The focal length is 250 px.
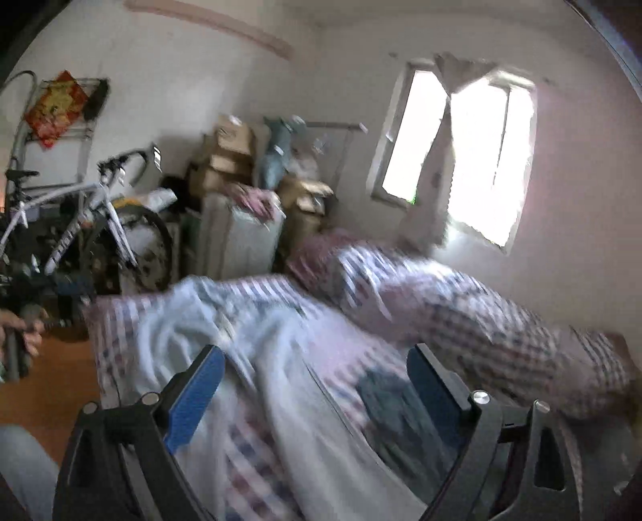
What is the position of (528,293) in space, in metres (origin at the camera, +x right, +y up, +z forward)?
(1.135, -0.081, 0.960)

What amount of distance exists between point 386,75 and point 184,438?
6.878ft

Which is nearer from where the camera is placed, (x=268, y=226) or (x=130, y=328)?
(x=130, y=328)

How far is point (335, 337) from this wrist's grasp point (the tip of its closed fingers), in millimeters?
700

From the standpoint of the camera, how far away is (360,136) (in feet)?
5.043

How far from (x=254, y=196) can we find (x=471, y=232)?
1.244 meters

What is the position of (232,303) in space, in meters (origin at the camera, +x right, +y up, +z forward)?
(-0.279, -0.082, 0.783)

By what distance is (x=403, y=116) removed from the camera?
1357 millimetres

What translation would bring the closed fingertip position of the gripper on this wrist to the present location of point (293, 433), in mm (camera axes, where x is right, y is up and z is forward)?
(-44, -247, 261)

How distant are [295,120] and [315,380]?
1.635 meters

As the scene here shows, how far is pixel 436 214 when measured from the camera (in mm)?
1216

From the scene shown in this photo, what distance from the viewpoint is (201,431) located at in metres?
0.345

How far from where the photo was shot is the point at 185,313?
59.8 cm

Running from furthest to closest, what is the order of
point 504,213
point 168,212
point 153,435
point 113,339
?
point 168,212
point 504,213
point 113,339
point 153,435

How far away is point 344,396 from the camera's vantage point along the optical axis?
1.830ft

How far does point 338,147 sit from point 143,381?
1.733 meters

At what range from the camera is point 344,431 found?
1.459ft

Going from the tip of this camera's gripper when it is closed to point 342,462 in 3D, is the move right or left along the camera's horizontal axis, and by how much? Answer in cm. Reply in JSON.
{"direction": "right", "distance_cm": 4.6}

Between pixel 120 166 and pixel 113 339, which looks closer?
pixel 113 339

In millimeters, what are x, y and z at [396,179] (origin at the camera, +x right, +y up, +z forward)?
(531, 662, 1491)

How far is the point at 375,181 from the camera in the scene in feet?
5.137

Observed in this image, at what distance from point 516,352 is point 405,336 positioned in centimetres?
45.9

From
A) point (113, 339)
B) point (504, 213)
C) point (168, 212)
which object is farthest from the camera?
point (168, 212)

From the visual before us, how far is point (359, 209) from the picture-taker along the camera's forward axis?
1.615 metres

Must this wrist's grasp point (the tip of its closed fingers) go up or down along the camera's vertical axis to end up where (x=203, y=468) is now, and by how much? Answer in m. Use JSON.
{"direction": "down", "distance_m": 0.274}

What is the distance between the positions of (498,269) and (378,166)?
1013 mm
